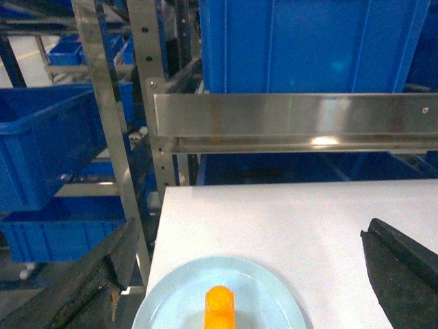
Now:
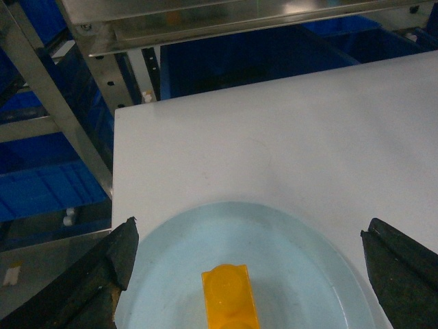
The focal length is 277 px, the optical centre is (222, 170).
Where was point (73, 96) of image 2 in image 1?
[135, 172]
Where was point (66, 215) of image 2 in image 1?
hidden
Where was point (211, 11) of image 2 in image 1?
[241, 138]
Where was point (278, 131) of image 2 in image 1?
[274, 219]
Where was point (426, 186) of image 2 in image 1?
hidden
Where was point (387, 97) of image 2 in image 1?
[358, 208]
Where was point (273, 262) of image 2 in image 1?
[253, 302]
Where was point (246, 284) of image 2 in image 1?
[231, 298]
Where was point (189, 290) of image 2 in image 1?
[194, 311]
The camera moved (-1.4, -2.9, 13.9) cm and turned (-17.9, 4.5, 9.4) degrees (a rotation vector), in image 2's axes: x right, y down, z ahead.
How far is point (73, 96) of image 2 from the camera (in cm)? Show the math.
In image 1: (135, 172)
Lens distortion: small
With the camera's turn undone = (135, 172) rotated by (17.9, -4.5, -9.4) degrees = (100, 99)
Shift in x = 100 - 73 = 27 px
Pixels from centre = 100 - 222 = -122 px
Depth = (focal length * move right - pixels from centre * move ahead) / shift = (277 * (-1.4) - (-122) * 13.9) / 27 = (-387.8 - (-1695.8)) / 27 = 1308 / 27 = 48.4 cm
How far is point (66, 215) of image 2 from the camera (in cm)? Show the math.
In image 1: hidden, so can't triangulate
Depth by eye ≈ 83.2 cm
